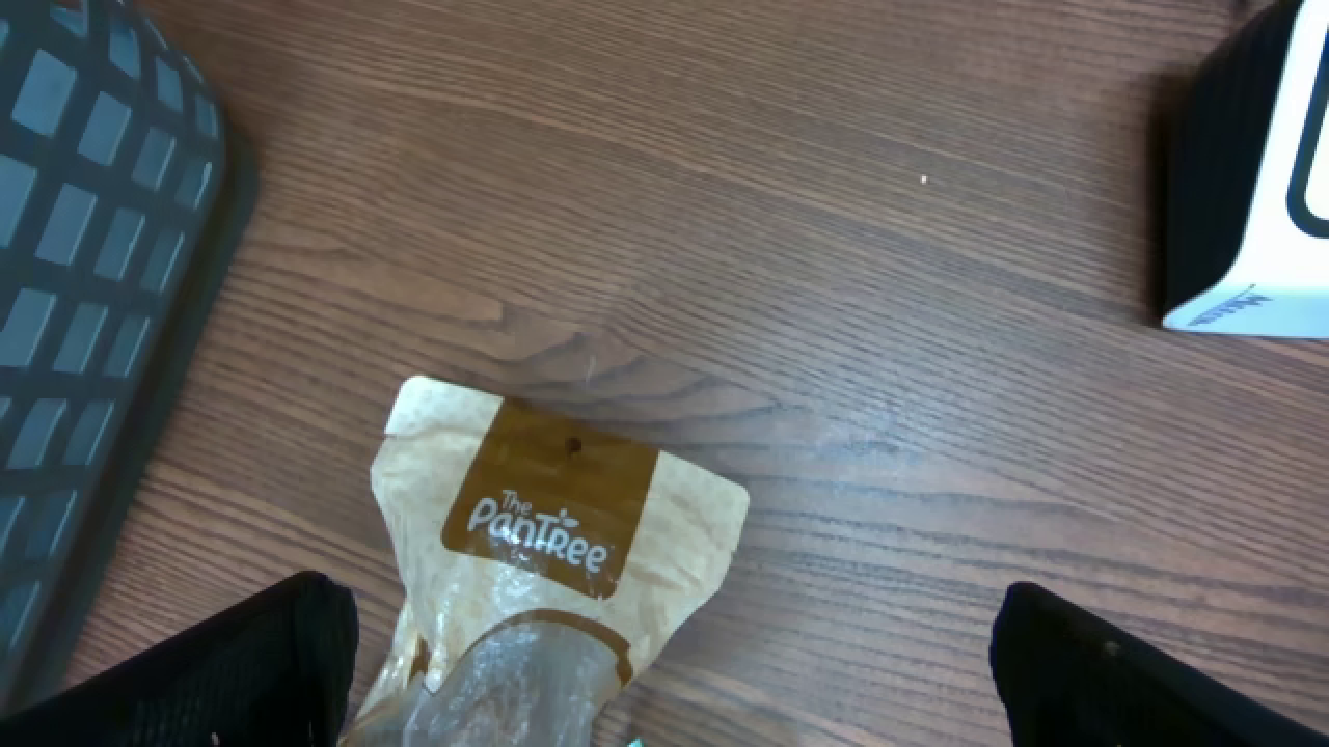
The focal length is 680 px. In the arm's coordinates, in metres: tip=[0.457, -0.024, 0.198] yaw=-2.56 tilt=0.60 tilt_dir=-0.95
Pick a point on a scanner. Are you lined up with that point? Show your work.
Scanner: pixel (1246, 189)
Where the gripper would land if lowered straight down: (675, 523)
Error right in the image ≈ 0.203 m
Error up in the image ≈ 0.120 m
Image right, in the arm's axes = (cos(yaw), sin(yaw)) = (cos(-2.56), sin(-2.56)) = (-0.836, -0.549)
Image up, in the arm's axes = (-sin(yaw), cos(yaw)) = (0.549, -0.836)
Move = error right * image right + error up * image up = 0.203 * (-0.836, -0.549) + 0.120 * (0.549, -0.836) = (-0.104, -0.212) m
Goal = tip + move = (0.457, -0.024) + (-0.104, -0.212) = (0.353, -0.236) m
Distance to move = sqrt((-0.104)^2 + (-0.212)^2) = 0.236 m
Lined up (within 0.02 m)? 0.236 >= 0.02, so no
